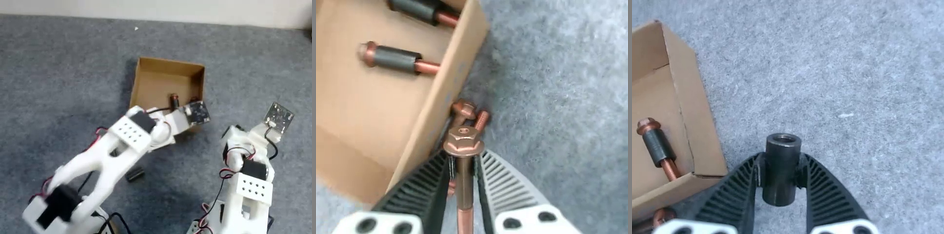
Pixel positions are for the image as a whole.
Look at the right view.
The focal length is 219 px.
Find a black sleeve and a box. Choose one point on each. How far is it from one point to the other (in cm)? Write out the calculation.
Black sleeve: pixel (782, 170), depth ≈ 11.9 cm
Box: pixel (686, 108), depth ≈ 17.6 cm
Offset in the image plane ≈ 8.8 cm
Depth offset = 17.6 − 11.9 = 5.7 cm
Total distance = √(offset in the image plane² + depth offset²) = √(8.8² + 5.7²) = 10.5 cm
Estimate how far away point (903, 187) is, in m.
0.168
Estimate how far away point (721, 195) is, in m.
0.091
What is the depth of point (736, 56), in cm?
23.2
